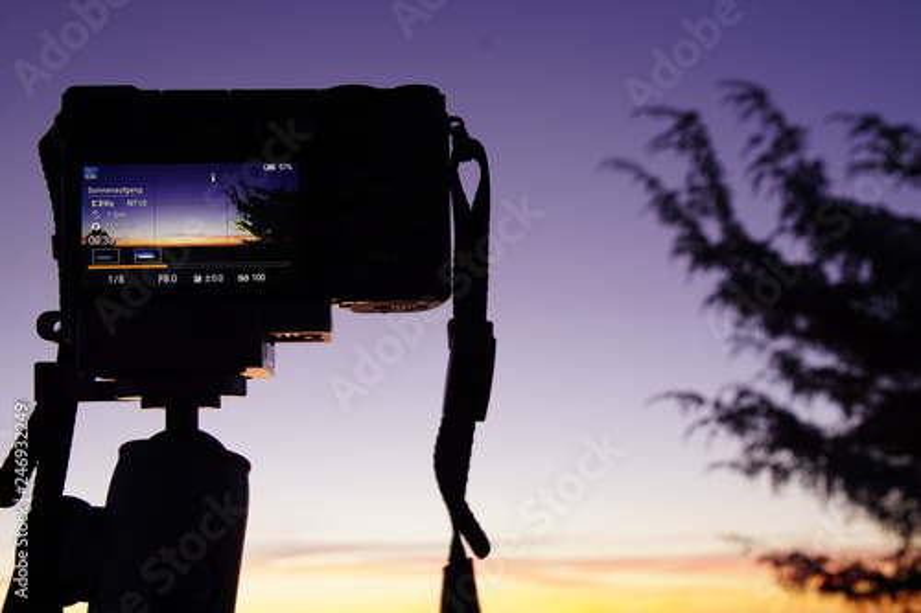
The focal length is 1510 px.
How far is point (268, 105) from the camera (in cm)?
47.2
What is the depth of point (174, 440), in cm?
45.1
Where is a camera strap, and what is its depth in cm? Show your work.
Pixel: (465, 372)
Edges: (461, 122), (461, 612)
Size in pixels = 612 - 122 = 490 px
Physical size ~ 14.3 cm
Distance from the camera = focal length * physical size / size in pixels = 1510 * 14.3 / 490 = 44.1 cm
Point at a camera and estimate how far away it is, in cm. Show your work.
Pixel: (242, 218)
Edges: (54, 247), (448, 185)
Size in pixels = sqrt((448 - 54)**2 + (247 - 185)**2) = 399 px
Physical size ~ 12.2 cm
Distance from the camera = focal length * physical size / size in pixels = 1510 * 12.2 / 399 = 46.2 cm
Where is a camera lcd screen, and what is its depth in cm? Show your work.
Pixel: (190, 225)
Edges: (81, 225), (299, 223)
Size in pixels = sqrt((299 - 81)**2 + (225 - 223)**2) = 218 px
Physical size ~ 6.6 cm
Distance from the camera = focal length * physical size / size in pixels = 1510 * 6.6 / 218 = 45.7 cm
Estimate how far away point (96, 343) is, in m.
0.459
